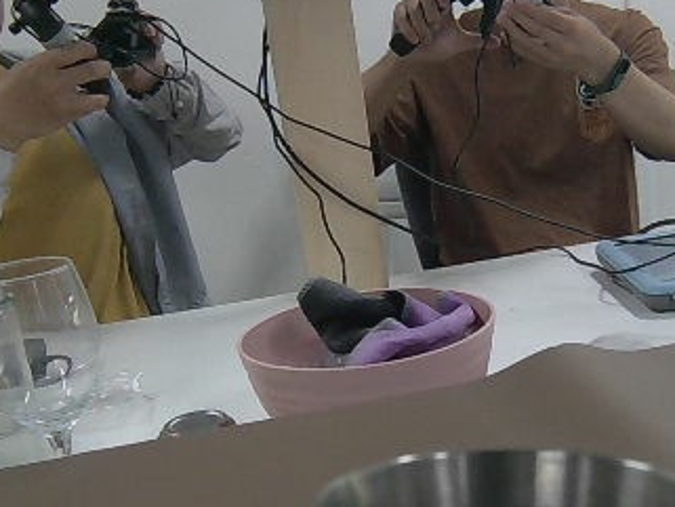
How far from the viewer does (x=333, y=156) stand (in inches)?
44.27

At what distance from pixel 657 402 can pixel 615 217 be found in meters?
1.060

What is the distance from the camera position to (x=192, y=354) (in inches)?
41.46

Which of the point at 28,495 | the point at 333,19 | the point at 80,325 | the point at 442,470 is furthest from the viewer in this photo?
the point at 333,19

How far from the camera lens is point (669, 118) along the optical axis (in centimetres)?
139.7

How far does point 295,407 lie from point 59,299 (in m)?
0.171

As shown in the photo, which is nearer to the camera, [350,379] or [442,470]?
[442,470]

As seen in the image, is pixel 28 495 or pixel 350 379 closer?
pixel 28 495

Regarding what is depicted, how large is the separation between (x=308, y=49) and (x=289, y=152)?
4.52 inches

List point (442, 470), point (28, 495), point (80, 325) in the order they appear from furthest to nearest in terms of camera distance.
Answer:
point (80, 325)
point (28, 495)
point (442, 470)

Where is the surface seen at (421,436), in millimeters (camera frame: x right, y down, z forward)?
(44, 96, 507)

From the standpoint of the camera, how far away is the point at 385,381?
641 millimetres

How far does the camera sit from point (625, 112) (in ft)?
4.468

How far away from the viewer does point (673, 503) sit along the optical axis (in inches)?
8.02

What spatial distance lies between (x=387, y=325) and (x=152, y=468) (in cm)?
24.4

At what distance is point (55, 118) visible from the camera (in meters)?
1.131

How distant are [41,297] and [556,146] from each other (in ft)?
3.340

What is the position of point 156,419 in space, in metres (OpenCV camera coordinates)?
(-0.159, 0.147, 0.875)

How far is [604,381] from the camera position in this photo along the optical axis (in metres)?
0.542

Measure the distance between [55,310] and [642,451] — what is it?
13.93 inches

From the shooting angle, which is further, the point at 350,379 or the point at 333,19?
the point at 333,19

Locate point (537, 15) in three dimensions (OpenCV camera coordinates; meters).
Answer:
(0.251, -0.297, 1.233)

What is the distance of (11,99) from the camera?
3.650 ft
